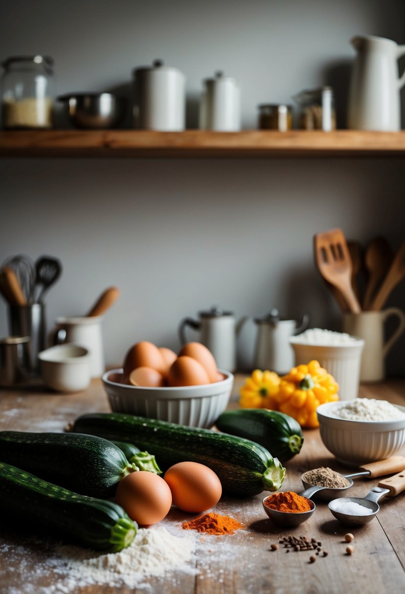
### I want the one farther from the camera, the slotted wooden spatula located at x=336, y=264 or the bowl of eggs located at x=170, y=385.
slotted wooden spatula

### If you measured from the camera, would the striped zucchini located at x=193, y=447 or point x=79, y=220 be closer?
striped zucchini located at x=193, y=447

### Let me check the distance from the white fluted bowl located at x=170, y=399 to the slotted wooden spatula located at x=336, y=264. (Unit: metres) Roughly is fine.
0.5

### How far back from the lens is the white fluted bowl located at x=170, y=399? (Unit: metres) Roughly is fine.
1.1

